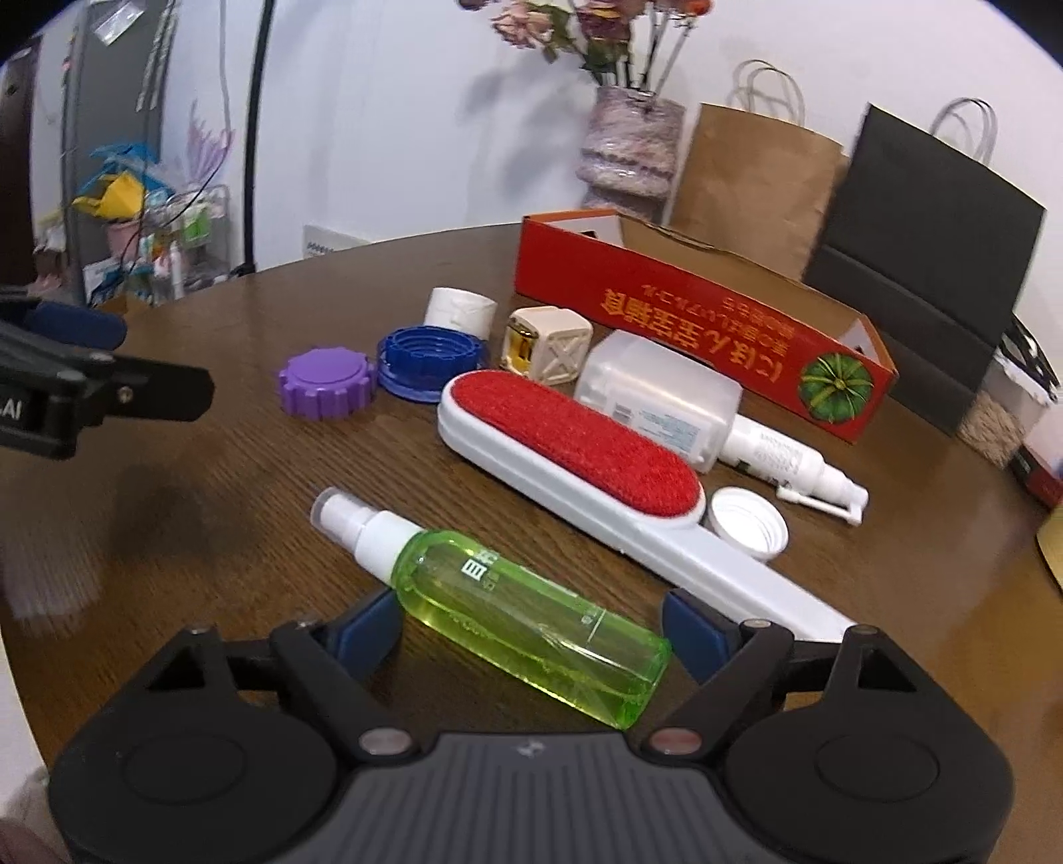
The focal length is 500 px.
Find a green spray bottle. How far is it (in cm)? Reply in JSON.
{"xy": [524, 607], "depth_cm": 13.9}
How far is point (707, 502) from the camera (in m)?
0.240
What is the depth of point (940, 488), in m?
0.321
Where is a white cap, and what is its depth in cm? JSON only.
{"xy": [747, 522], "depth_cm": 20.9}
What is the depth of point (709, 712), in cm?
6.3
